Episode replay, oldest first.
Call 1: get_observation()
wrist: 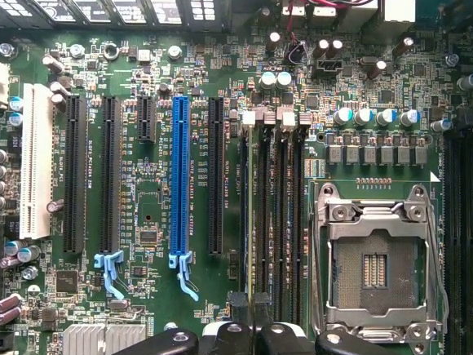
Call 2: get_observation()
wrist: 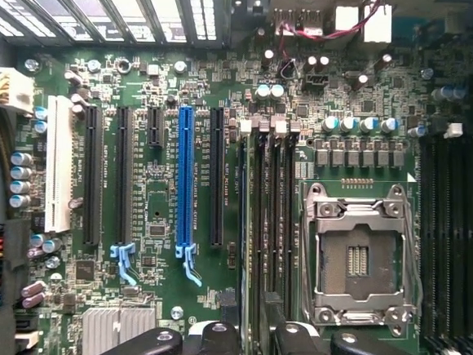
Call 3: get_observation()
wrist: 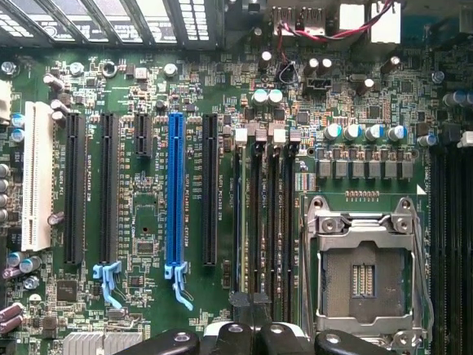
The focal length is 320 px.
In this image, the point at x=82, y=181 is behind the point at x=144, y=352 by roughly 12 centimetres.
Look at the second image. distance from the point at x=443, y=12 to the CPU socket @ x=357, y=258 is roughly 17 centimetres
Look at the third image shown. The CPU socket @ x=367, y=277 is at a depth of 20 centimetres.
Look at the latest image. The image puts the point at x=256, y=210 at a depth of 20 centimetres.
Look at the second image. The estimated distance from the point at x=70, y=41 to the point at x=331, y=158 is 19 centimetres.
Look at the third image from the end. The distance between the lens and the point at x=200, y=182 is 19 centimetres.
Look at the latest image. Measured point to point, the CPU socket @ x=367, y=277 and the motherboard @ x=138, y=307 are 14 centimetres apart.
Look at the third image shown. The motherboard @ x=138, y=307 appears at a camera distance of 20 centimetres.
